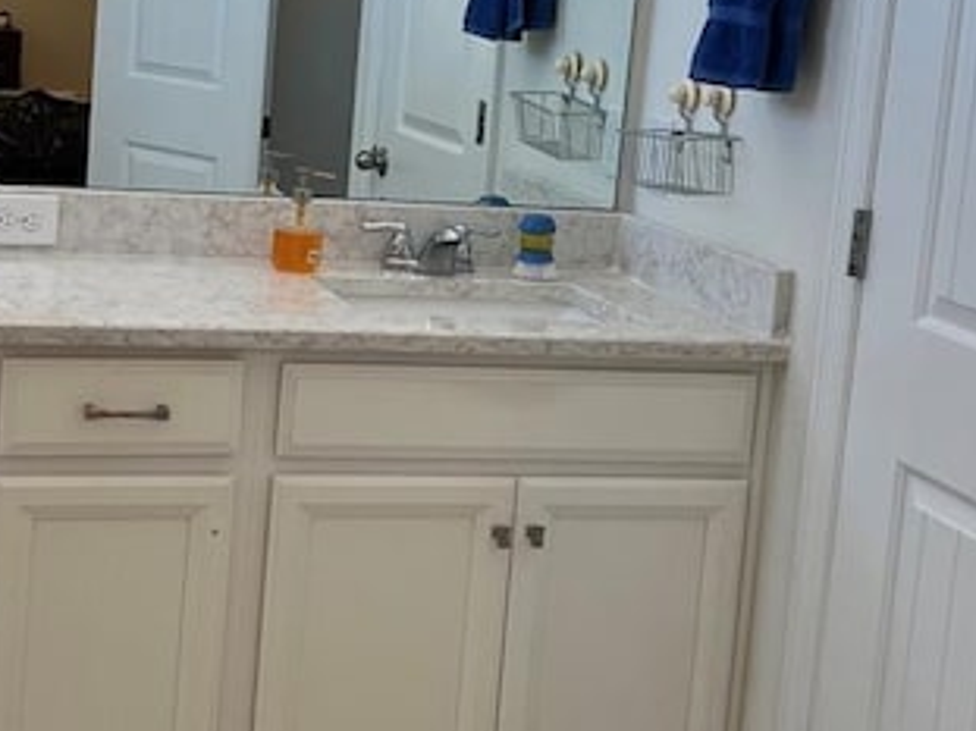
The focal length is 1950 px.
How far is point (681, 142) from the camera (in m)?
3.062
